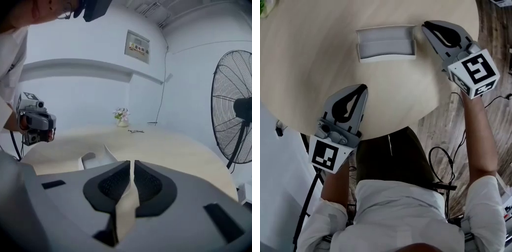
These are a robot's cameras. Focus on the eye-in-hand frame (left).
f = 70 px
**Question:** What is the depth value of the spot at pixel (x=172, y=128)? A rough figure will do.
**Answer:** around 50 in

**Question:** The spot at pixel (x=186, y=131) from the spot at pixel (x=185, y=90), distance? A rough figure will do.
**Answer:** around 29 in

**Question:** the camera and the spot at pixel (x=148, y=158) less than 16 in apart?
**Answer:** yes

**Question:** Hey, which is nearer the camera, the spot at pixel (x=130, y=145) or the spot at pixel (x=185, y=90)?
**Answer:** the spot at pixel (x=130, y=145)

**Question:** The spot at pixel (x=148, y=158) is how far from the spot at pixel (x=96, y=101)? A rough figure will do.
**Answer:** around 39 in

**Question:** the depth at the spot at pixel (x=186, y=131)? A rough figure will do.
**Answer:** around 42 in

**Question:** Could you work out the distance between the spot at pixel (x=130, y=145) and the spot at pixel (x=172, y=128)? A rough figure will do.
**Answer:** around 50 in

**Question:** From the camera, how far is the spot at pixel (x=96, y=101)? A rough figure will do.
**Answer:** around 39 in

